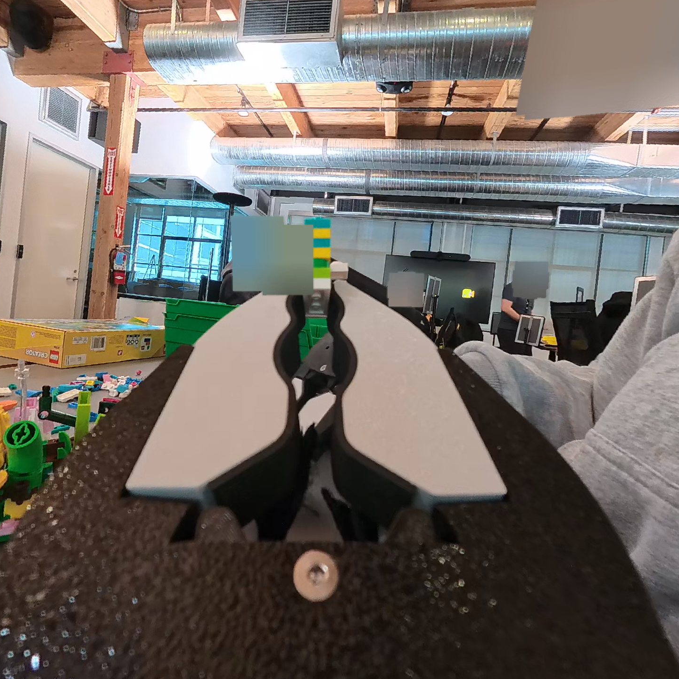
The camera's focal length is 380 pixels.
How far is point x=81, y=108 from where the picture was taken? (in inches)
Point x=81, y=108 sits about 168.3in away.

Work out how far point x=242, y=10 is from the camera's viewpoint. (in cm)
234.4cm from the camera.

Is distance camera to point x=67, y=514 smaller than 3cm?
no

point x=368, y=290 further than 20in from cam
no

